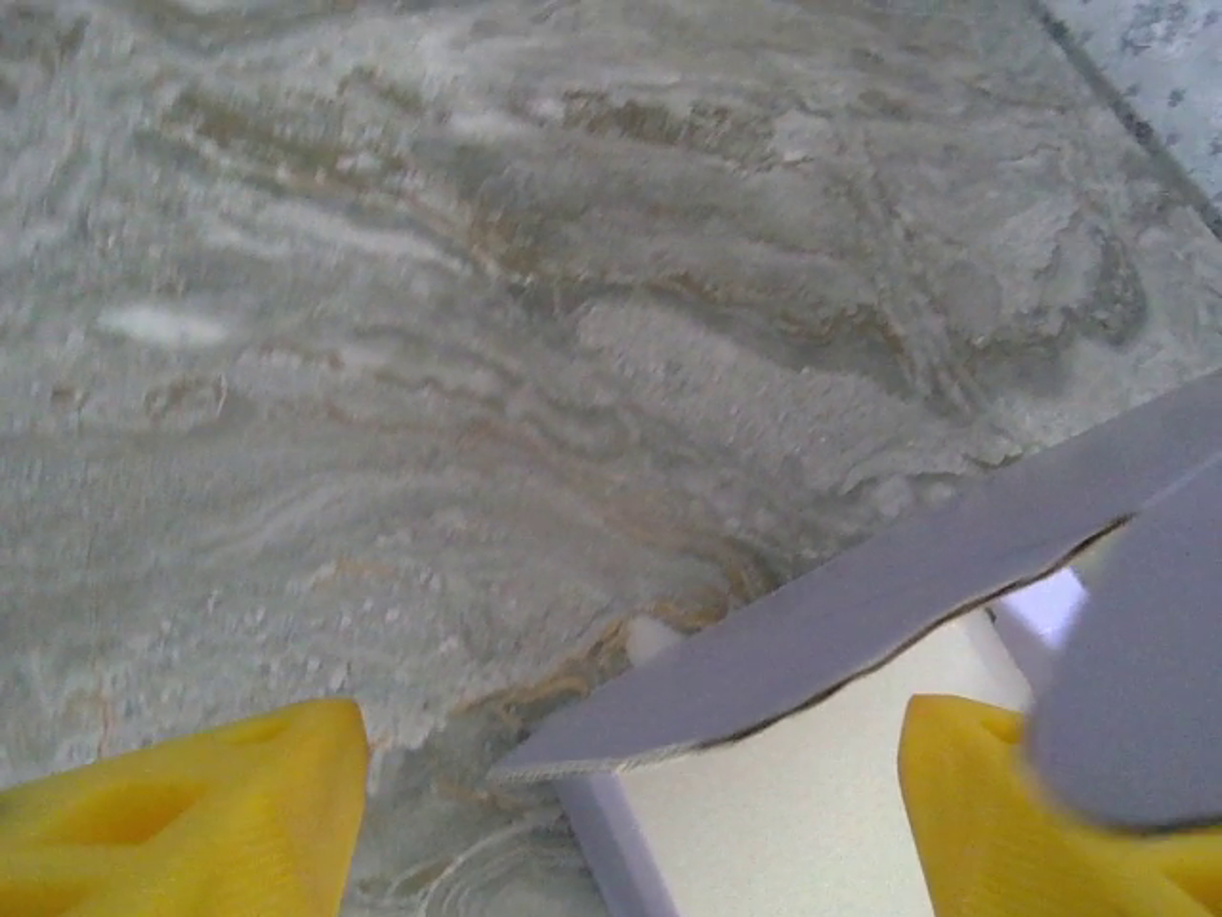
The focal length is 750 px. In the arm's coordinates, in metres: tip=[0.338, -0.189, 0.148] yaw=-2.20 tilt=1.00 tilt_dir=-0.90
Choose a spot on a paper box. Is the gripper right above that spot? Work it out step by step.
Paper box: at (722, 774)
Where the gripper would land: (444, 806)
Offset right in the picture ≈ 0.086 m
Offset up in the picture ≈ 0.012 m
Picture right, in the arm's axes = (cos(yaw), sin(yaw)) = (cos(-2.20), sin(-2.20)) = (-0.589, -0.808)
Picture up, in the arm's axes = (-sin(yaw), cos(yaw)) = (0.808, -0.589)
Move = offset right × picture right + offset up × picture up = 0.086 × (-0.589, -0.808) + 0.012 × (0.808, -0.589) = (-0.041, -0.077) m
Goal = tip + move = (0.338, -0.189) + (-0.041, -0.077) = (0.297, -0.266) m
Distance to move = √((-0.041)² + (-0.077)²) = 0.087 m
Lined up (within 0.02 m)? 0.087 ≥ 0.02, so no
